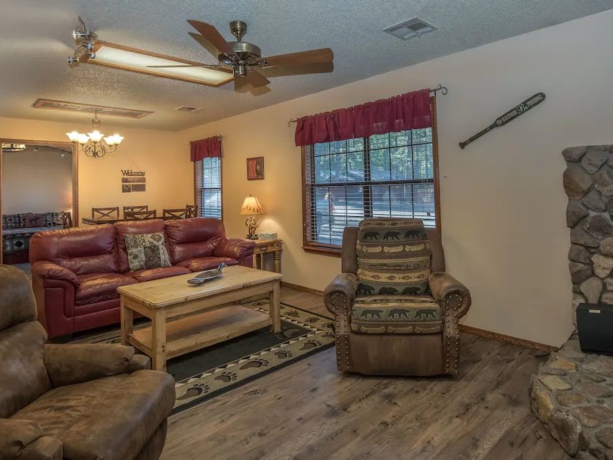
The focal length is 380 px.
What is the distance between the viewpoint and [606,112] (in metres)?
2.69

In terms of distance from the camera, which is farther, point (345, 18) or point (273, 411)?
point (345, 18)

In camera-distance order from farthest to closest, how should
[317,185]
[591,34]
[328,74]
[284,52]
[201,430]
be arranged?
[317,185] > [328,74] > [284,52] > [591,34] > [201,430]

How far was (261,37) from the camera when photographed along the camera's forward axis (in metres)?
3.02

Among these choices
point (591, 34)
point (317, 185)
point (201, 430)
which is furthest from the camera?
point (317, 185)

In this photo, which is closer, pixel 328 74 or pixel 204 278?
pixel 204 278

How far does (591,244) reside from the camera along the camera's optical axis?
2741 millimetres

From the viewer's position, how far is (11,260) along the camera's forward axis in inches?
299

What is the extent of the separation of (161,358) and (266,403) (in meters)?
0.90

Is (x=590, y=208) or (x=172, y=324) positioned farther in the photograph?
(x=172, y=324)

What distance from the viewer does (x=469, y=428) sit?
2.08 meters

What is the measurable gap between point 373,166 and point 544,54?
6.01 feet

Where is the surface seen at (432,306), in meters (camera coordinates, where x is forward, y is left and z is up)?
(2.59, -0.86, -0.52)

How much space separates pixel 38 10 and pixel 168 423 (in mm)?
2771

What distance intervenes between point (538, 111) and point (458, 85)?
0.74m

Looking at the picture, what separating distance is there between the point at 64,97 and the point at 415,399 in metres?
5.09

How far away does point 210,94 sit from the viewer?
4699 millimetres

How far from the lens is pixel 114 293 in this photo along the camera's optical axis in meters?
3.76

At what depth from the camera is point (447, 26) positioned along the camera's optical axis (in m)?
2.88

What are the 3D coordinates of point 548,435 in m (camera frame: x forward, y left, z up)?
(1.99, -1.28, -1.09)

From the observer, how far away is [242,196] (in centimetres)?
597

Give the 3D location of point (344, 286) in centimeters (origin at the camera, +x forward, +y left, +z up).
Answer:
(271, -27, -41)

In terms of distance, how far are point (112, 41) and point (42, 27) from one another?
0.46m
